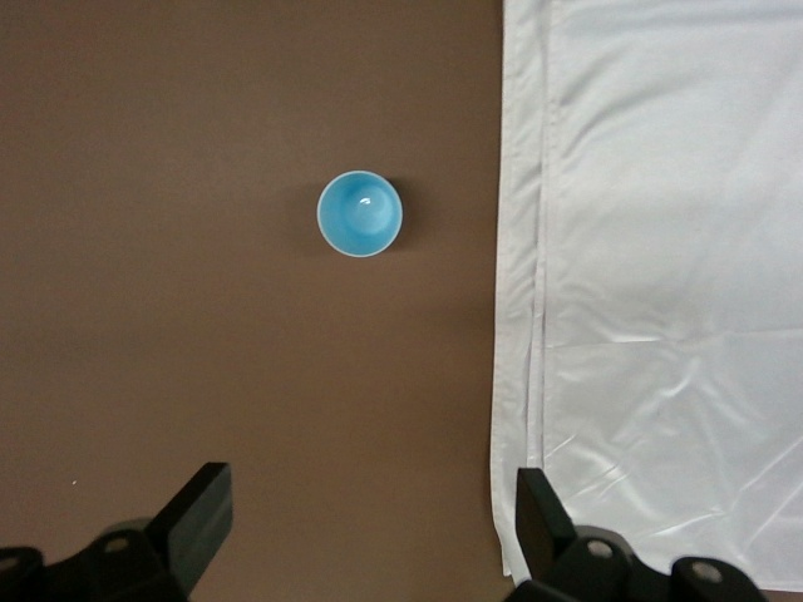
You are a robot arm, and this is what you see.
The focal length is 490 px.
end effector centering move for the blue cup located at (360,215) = 0.038 m to the left and 0.127 m up
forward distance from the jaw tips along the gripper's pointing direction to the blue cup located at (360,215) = 0.362 m
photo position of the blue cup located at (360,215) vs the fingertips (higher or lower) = higher
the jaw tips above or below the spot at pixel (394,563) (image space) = above
